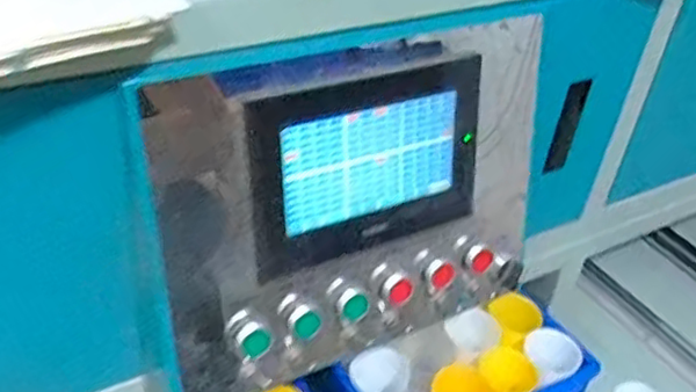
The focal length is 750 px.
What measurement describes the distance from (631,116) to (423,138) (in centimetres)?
35.7

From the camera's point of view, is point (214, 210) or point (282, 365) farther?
point (282, 365)

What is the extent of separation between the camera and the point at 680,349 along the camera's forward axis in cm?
104.7

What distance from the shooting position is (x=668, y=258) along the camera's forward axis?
1.174 metres

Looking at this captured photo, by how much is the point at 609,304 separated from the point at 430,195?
59.7cm

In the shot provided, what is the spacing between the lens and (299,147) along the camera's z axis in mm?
541

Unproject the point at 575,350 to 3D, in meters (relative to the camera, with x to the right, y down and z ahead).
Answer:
(0.251, 0.171, 0.821)

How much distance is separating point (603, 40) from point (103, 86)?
544mm

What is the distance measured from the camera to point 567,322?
1115 millimetres

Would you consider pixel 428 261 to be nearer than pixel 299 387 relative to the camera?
Yes

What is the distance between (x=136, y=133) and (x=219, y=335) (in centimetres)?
17.9

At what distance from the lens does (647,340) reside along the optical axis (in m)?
1.070

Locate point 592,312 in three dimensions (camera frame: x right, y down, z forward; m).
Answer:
(0.360, 0.172, 1.100)

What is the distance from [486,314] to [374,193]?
34.1 centimetres

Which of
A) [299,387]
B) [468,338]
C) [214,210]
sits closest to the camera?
[214,210]

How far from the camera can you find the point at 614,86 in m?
0.830

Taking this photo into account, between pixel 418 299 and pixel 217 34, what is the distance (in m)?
0.306

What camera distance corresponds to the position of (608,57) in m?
0.805

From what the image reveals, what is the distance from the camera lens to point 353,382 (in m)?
0.771

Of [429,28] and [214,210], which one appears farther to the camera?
[429,28]

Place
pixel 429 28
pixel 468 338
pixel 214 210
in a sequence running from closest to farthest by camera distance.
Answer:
pixel 214 210
pixel 429 28
pixel 468 338

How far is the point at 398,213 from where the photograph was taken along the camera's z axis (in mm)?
632

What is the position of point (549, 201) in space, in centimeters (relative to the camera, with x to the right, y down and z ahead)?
(26.2, 0.7, 97.0)
